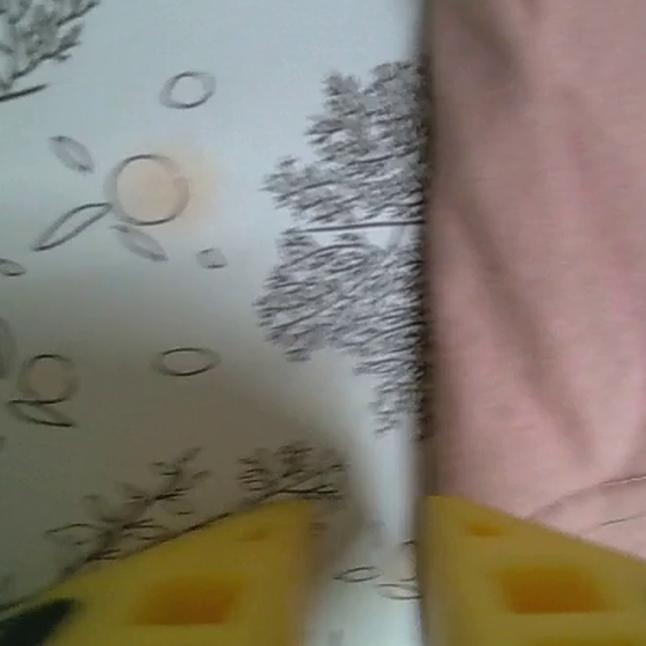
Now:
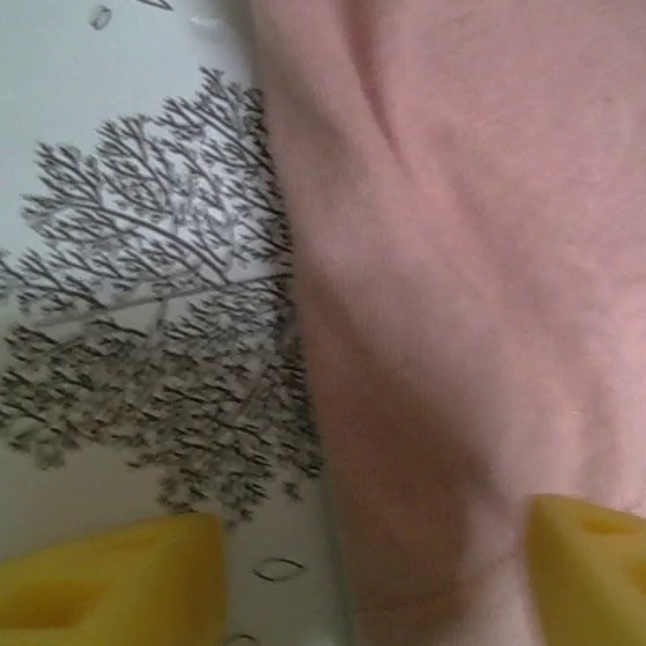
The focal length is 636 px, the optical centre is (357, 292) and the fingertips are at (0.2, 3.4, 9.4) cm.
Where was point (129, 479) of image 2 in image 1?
[352, 382]
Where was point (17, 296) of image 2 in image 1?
[293, 200]
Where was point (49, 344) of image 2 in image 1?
[311, 247]
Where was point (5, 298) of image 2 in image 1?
[284, 200]
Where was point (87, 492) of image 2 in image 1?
[320, 386]
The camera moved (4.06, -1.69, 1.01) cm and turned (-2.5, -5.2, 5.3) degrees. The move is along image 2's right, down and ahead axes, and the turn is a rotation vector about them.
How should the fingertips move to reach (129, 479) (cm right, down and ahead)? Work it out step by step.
Match in image 1: (352, 382)
Lens distortion: small
Without the rotation = (352, 382) rotated by (2.5, 5.2, -5.3) degrees = (417, 352)
Parallax in x = 417 - 129 = 288 px
Pixels from centre = 417 - 357 = 60 px
Depth = (focal length * move right - pixels from centre * move ahead) / parallax = (636 * 4.06 - 60 * 1.01) / 288 = (2582.16 - 60.6) / 288 = 2521.56 / 288 = 8.8 cm
Right of the camera = (x - centre x) * depth / focal length = (129 - 357) * 8.8 / 636 = -3.2 cm
Down from the camera = (y - centre y) * depth / focal length = (479 - 292) * 8.8 / 636 = 2.6 cm
Offset = (right, down, depth) - fingertips = (-3.2, 2.6, 8.8) - (0.2, 3.4, 9.4) = (-3.4, -0.8, -0.6) cm
Between the fingers? maybe
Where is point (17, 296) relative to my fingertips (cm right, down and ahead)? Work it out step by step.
Match in image 1: (293, 200)
Lens distortion: small
Without the rotation = (293, 200) rotated by (2.5, 5.2, -5.3) degrees = (341, 176)
Parallax in x = 341 - 17 = 324 px
Pixels from centre = 341 - 357 = -16 px
Depth = (focal length * move right - pixels from centre * move ahead) / parallax = (636 * 4.06 - (-16) * 1.01) / 324 = (2582.16 - (-16.16)) / 324 = 2598.32 / 324 = 8.0 cm
Right of the camera = (x - centre x) * depth / focal length = (17 - 357) * 8.0 / 636 = -4.3 cm
Down from the camera = (y - centre y) * depth / focal length = (296 - 292) * 8.0 / 636 = 0.1 cm
Offset = (right, down, depth) - fingertips = (-4.3, 0.1, 8.0) - (0.2, 3.4, 9.4) = (-4.5, -3.3, -1.4) cm
Between the fingers? no
